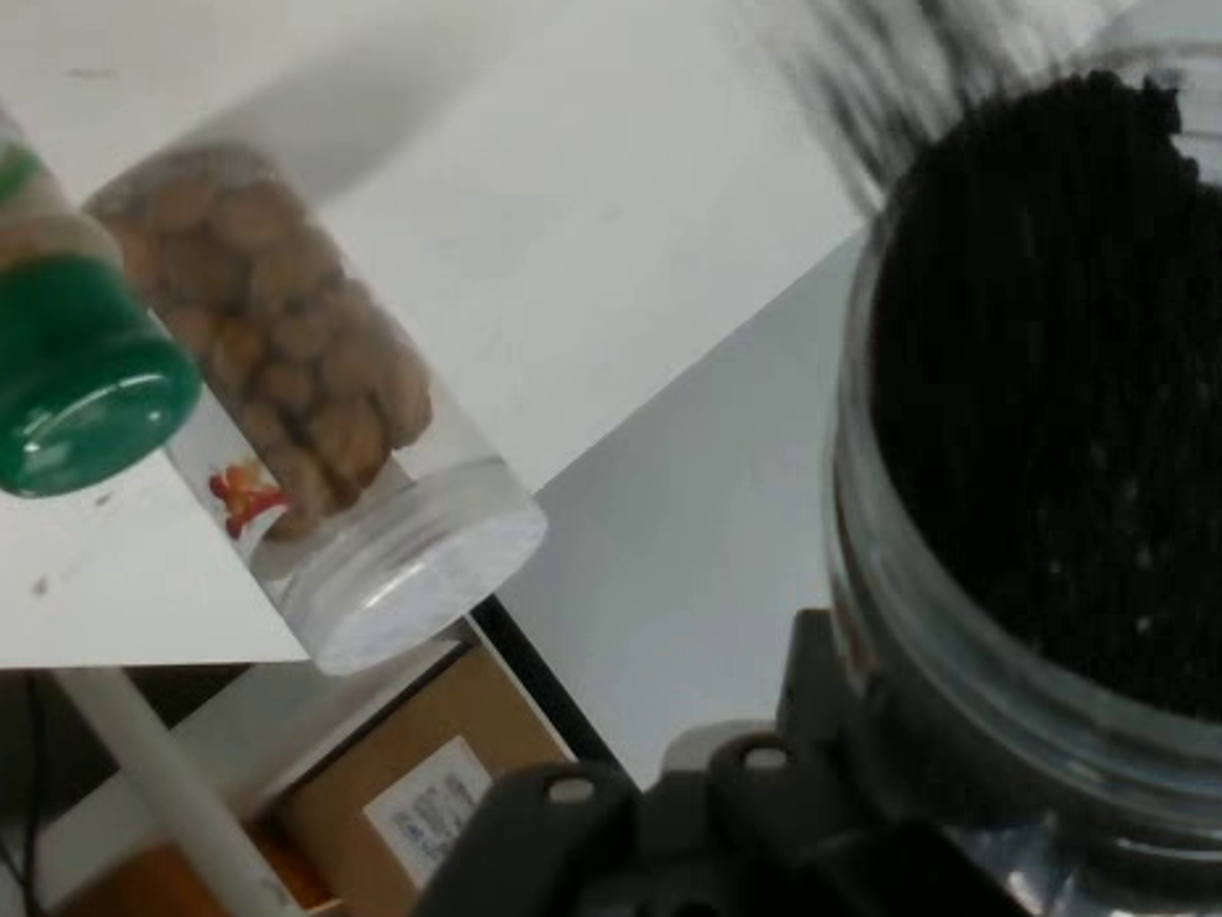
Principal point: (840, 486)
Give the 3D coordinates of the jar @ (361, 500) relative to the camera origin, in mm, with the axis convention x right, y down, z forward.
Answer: [-110, 3, 365]
